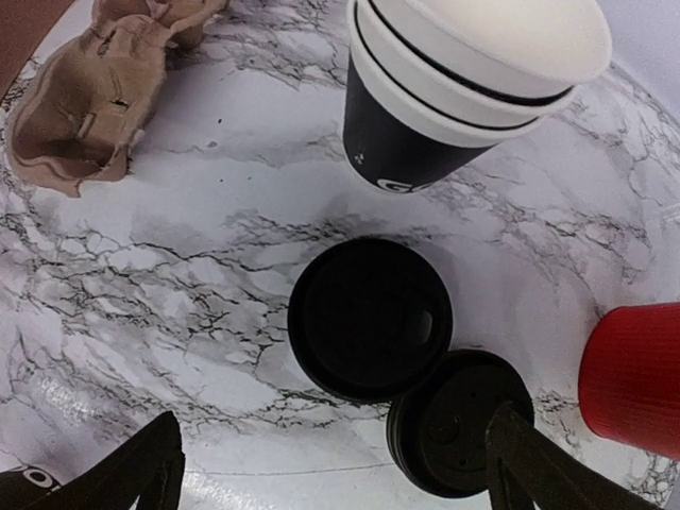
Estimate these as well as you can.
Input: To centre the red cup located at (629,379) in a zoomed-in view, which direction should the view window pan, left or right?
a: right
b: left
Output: a
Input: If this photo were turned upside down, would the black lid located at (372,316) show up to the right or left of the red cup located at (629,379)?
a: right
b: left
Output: a
